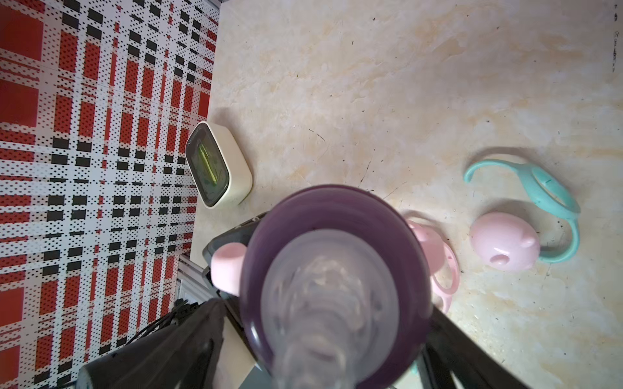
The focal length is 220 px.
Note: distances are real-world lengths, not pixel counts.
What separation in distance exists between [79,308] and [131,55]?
0.566 metres

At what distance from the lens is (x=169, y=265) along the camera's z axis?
666mm

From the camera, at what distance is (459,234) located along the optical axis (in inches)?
12.42

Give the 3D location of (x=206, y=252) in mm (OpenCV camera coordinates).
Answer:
(-80, 43, 164)

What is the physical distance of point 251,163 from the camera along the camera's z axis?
21.14 inches

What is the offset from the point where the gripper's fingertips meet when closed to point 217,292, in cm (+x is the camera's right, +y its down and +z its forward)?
(-7.7, 2.4, 7.8)

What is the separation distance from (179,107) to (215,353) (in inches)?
27.38

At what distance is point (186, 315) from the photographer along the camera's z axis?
0.215 meters

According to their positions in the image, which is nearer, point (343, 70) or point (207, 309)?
point (207, 309)

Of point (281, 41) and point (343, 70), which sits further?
point (281, 41)

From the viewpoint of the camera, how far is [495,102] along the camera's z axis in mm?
298

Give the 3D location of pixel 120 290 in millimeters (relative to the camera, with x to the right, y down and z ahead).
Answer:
(-507, 243, 570)

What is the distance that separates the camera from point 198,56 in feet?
2.115

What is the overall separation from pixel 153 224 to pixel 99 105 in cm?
29.5

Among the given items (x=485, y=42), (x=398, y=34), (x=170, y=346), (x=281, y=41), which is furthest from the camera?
(x=281, y=41)

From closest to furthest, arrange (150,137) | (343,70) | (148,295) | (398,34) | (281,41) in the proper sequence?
(398,34) < (343,70) < (281,41) < (150,137) < (148,295)

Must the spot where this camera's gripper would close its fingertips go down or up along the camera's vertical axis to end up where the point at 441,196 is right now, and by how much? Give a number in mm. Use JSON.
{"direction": "up", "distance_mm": 43}

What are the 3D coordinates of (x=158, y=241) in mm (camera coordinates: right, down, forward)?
(-447, 136, 629)

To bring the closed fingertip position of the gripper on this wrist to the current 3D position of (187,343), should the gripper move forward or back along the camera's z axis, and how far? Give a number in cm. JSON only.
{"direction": "back", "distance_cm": 2.4}

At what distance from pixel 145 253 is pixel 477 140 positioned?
79.4cm

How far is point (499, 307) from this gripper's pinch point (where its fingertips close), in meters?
0.328

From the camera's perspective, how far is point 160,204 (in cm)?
61.8

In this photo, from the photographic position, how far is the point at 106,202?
52.0 cm

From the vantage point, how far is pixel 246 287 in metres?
0.082

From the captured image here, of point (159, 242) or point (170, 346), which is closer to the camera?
point (170, 346)

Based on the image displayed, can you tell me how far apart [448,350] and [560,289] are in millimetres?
325

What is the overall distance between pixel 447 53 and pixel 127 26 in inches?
26.59
